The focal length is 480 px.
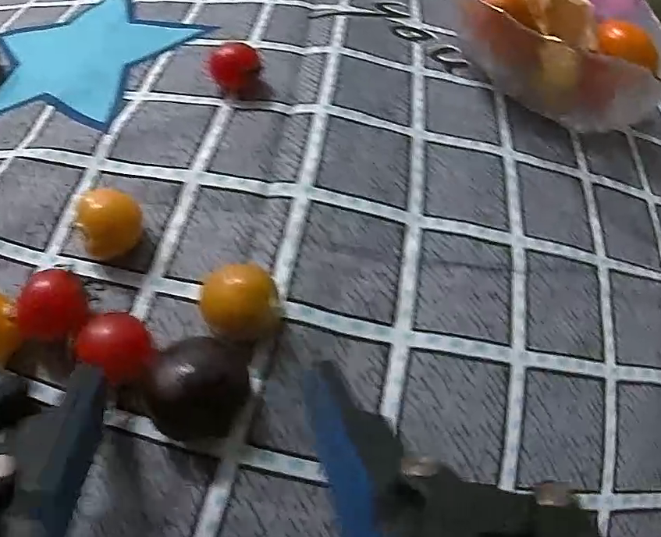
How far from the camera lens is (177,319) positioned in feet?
0.44

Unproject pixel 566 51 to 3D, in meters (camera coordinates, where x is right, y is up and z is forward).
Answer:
(0.099, 0.081, 0.160)

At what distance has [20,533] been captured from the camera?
0.180 ft

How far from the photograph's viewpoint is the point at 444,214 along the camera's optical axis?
0.545 ft

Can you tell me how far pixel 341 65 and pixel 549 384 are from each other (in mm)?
153

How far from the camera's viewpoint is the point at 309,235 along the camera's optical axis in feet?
0.51

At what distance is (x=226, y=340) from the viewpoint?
134 mm

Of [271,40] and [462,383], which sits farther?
[271,40]

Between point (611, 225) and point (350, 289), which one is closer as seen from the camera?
point (350, 289)

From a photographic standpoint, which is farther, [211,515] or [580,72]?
[580,72]

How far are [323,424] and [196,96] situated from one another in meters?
0.14

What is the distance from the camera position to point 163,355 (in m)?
0.11

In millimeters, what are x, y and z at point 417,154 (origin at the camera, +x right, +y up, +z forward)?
(34, 42, 179)

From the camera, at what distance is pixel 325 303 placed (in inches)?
5.65

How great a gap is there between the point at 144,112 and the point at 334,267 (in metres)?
0.10

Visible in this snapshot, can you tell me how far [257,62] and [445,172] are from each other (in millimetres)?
85

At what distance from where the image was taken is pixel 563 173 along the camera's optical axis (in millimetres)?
185

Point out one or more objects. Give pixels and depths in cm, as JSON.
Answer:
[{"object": "dark plum", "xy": [198, 386], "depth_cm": 10.8}, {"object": "red tomato", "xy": [114, 344], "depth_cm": 11.3}]
